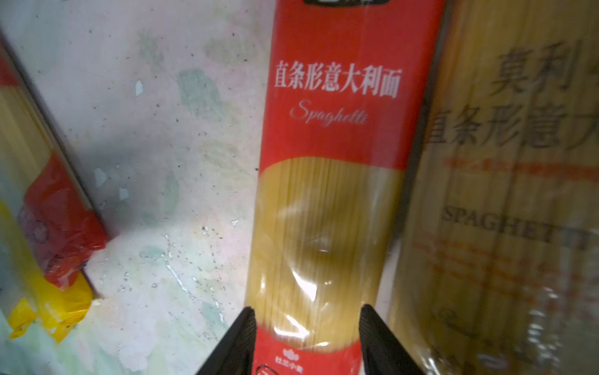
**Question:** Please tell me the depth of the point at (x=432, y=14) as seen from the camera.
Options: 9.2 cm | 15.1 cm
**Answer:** 9.2 cm

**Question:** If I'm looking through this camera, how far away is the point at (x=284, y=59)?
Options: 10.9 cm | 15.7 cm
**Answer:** 10.9 cm

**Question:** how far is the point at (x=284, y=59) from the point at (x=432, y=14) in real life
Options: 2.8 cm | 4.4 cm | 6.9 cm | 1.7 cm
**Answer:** 6.9 cm

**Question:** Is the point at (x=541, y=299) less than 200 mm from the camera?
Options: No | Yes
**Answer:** Yes

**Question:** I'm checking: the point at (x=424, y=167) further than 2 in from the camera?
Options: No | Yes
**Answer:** Yes

